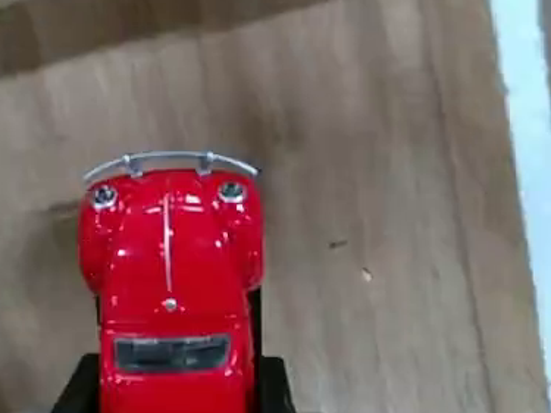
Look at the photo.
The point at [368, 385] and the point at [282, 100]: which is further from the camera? the point at [368, 385]
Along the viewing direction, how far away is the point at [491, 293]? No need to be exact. 0.18 m
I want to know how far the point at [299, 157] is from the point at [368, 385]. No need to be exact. 0.08 m
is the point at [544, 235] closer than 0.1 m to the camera nope
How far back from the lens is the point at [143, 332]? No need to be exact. 0.12 m
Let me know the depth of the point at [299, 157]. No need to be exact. 0.18 m
